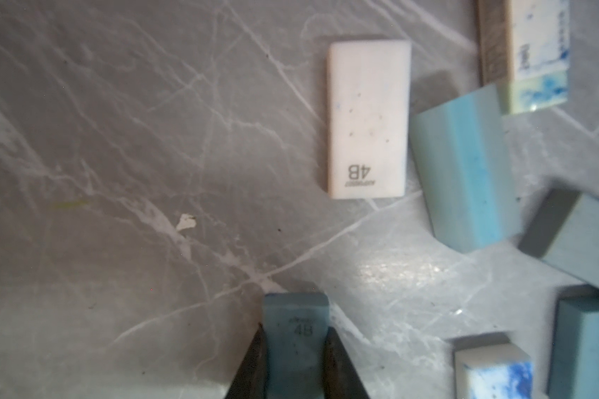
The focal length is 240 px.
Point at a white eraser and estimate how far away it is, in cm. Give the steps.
Pixel: (369, 66)
Edges: (329, 119), (407, 119)
Span in the image = 407 - 329 = 78 px
Physical span ≈ 2.4 cm
Depth = focal length × physical span / span in the image = 240 × 2.4 / 78 = 7.4 cm
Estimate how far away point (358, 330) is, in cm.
9.6
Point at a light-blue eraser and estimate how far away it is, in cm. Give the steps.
Pixel: (460, 154)
Edges: (449, 101), (484, 246)
Span in the image = √((484 - 449)² + (246 - 101)²) = 149 px
Physical span ≈ 4.4 cm
Depth = focal length × physical span / span in the image = 240 × 4.4 / 149 = 7.1 cm
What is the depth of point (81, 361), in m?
0.099
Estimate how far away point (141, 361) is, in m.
0.099
